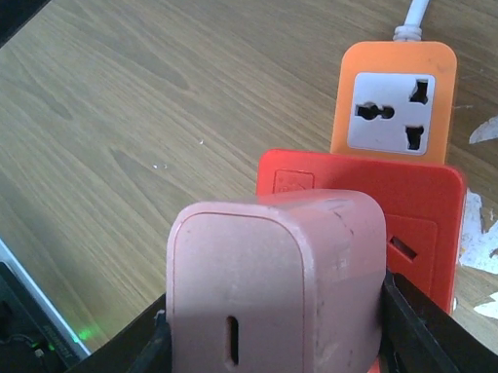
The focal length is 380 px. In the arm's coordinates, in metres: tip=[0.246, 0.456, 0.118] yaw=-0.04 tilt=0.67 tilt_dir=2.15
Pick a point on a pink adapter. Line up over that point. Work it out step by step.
Pink adapter: pixel (276, 275)
Spot straight below the gripper: (293, 293)
Gap right in the picture ≈ 0.010 m, after correcting for the viewing angle (in raw pixels, the point is left of the landing spot)
Gap up in the picture ≈ 0.011 m
Picture right, in the arm's axes = (cos(yaw), sin(yaw)) = (cos(-0.04), sin(-0.04)) = (0.999, -0.040)
Picture up, in the arm's axes = (-sin(yaw), cos(yaw)) = (0.040, 0.999)
Move = gap right * picture right + gap up * picture up = 0.010 * (0.999, -0.040) + 0.011 * (0.040, 0.999) = (0.010, 0.011) m
Goal = tip + move = (0.246, 0.456) + (0.010, 0.011) = (0.256, 0.467) m
Distance to move = sqrt(0.010^2 + 0.011^2) = 0.015 m
Lined up to begin with (within 0.02 m)? 0.015 < 0.02, so yes
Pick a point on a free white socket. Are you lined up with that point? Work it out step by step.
Free white socket: pixel (393, 102)
Spot straight below the gripper: (293, 293)
Gap right in the picture ≈ 0.013 m
Gap up in the picture ≈ 0.063 m
Picture right, in the arm's axes = (cos(yaw), sin(yaw)) = (cos(-0.04), sin(-0.04)) = (0.999, -0.040)
Picture up, in the arm's axes = (-sin(yaw), cos(yaw)) = (0.040, 0.999)
Move = gap right * picture right + gap up * picture up = 0.013 * (0.999, -0.040) + 0.063 * (0.040, 0.999) = (0.016, 0.062) m
Goal = tip + move = (0.246, 0.456) + (0.016, 0.062) = (0.262, 0.518) m
Distance to move = sqrt(0.016^2 + 0.062^2) = 0.064 m
Lined up (within 0.02 m)? 0.064 >= 0.02, so no
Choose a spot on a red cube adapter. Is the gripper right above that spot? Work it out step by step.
Red cube adapter: pixel (419, 197)
Spot straight below the gripper: (293, 293)
Gap right in the picture ≈ 0.029 m
Gap up in the picture ≈ 0.024 m
Picture right, in the arm's axes = (cos(yaw), sin(yaw)) = (cos(-0.04), sin(-0.04)) = (0.999, -0.040)
Picture up, in the arm's axes = (-sin(yaw), cos(yaw)) = (0.040, 0.999)
Move = gap right * picture right + gap up * picture up = 0.029 * (0.999, -0.040) + 0.024 * (0.040, 0.999) = (0.030, 0.023) m
Goal = tip + move = (0.246, 0.456) + (0.030, 0.023) = (0.276, 0.479) m
Distance to move = sqrt(0.030^2 + 0.023^2) = 0.038 m
Lined up (within 0.02 m)? 0.038 >= 0.02, so no
